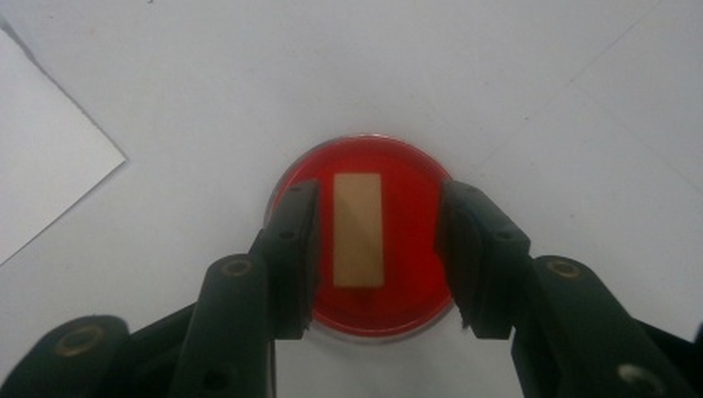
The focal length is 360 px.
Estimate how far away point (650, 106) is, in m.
0.17
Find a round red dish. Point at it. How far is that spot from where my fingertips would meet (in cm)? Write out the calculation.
Where the fingertips would meet: at (379, 219), depth ≈ 11.2 cm
Round red dish: at (413, 237), depth ≈ 13.5 cm
Forward = object depth − fingertip depth = 13.5 − 11.2 = 2.3 cm
Right of the fingertips ≈ 1.5 cm
Down from the fingertips ≈ 0.8 cm
Straight-line distance = √(forward² + right² + down²) = √(2.3² + 1.5² + 0.8²) = 2.9 cm
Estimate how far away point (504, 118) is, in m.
0.17
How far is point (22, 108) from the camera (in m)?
0.15
